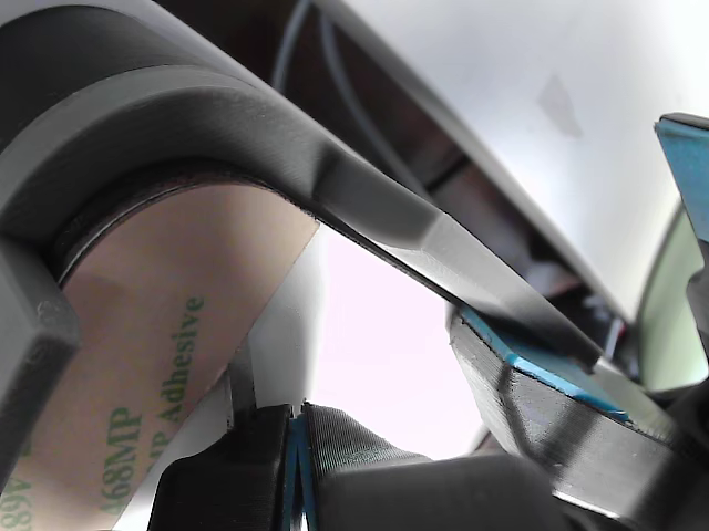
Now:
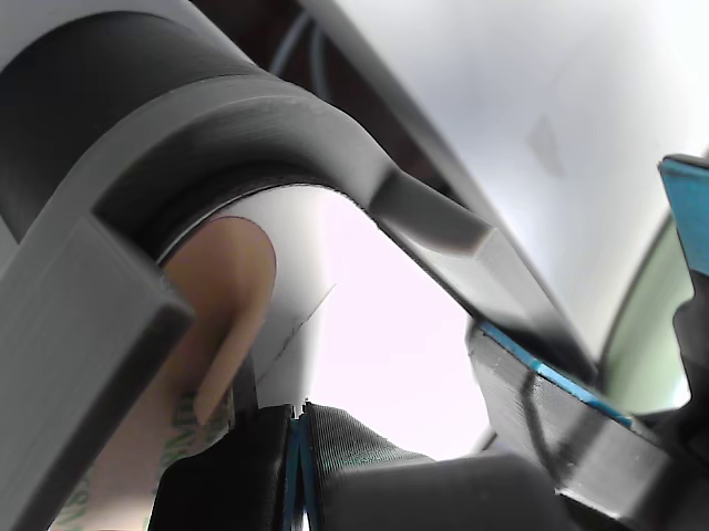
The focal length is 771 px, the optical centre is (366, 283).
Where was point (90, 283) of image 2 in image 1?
out of view
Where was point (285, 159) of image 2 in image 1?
[202, 154]
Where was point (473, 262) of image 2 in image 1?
[422, 253]
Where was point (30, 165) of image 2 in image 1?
out of view
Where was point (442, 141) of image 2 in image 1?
[445, 106]
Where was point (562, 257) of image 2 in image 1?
[586, 218]
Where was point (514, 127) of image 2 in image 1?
[523, 88]
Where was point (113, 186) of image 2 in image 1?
[10, 204]
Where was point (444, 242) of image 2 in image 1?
[391, 232]
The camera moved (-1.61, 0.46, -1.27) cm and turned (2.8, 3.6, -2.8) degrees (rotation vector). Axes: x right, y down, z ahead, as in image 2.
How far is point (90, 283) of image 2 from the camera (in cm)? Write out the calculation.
In image 1: out of view, so can't triangulate
Estimated depth ~ 8.8 cm
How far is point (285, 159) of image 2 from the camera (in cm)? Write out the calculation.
In image 1: (202, 154)
Lens distortion: small
Without the rotation = (202, 154) rotated by (-2.8, -3.6, 2.8) degrees = (158, 182)
Disparity in x = 158 - 285 = -127 px
Pixels from centre = 158 - 366 = -208 px
Depth = (focal length * move right - pixels from centre * move ahead) / disparity = (771 * (-1.61) - (-208) * (-1.27)) / (-127) = (-1241.31 - 264.16) / (-127) = -1505.47 / (-127) = 11.9 cm
